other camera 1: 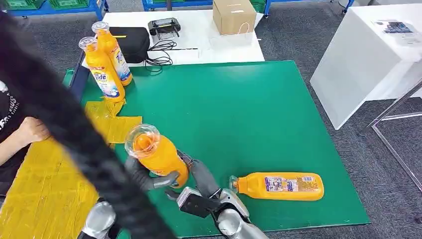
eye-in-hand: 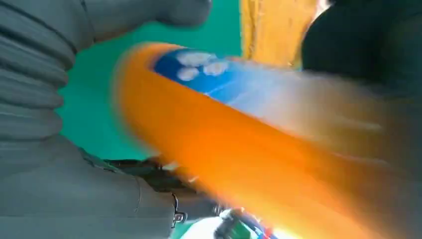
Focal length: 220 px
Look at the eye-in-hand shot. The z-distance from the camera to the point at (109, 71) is 25.0 cm.
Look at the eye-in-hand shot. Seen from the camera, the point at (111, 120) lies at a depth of 28.5 cm.
